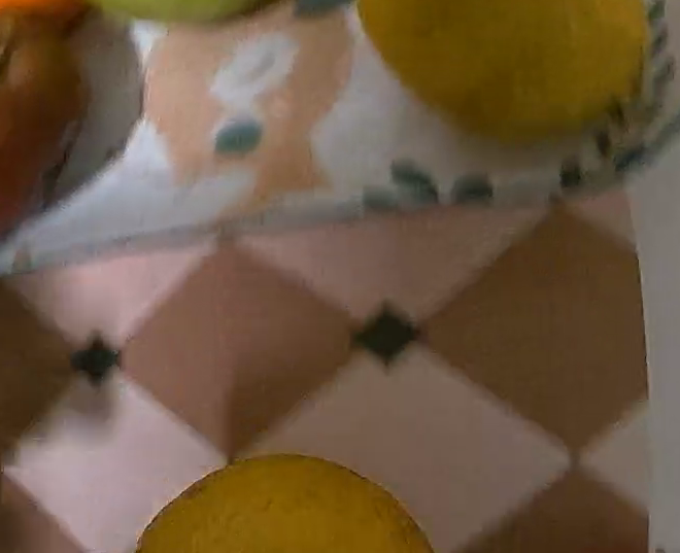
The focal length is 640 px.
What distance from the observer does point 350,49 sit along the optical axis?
160 mm

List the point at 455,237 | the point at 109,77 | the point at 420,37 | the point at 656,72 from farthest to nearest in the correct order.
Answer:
the point at 109,77, the point at 455,237, the point at 656,72, the point at 420,37

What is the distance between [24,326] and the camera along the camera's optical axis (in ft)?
0.590

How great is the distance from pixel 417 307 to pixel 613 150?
59 mm

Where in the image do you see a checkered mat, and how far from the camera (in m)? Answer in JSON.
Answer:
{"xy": [284, 347], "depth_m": 0.156}

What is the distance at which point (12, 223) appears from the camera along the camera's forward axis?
0.153 metres

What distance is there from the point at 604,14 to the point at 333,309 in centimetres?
9.2

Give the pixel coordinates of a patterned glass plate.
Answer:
(242,161)

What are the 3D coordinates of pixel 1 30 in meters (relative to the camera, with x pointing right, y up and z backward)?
(-0.082, 0.067, -0.137)

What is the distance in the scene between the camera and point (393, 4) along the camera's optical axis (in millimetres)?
106

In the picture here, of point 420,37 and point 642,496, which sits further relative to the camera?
point 642,496

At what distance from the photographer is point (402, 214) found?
0.155 meters

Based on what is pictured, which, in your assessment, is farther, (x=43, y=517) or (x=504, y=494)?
(x=43, y=517)

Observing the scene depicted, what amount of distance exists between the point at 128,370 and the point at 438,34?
0.119 m

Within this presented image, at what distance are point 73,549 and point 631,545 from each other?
0.151m

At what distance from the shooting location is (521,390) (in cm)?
13.9

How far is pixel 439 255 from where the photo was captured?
15.0 cm

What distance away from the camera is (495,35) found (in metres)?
0.100

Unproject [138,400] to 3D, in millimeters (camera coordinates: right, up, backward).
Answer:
(-54, -33, -164)
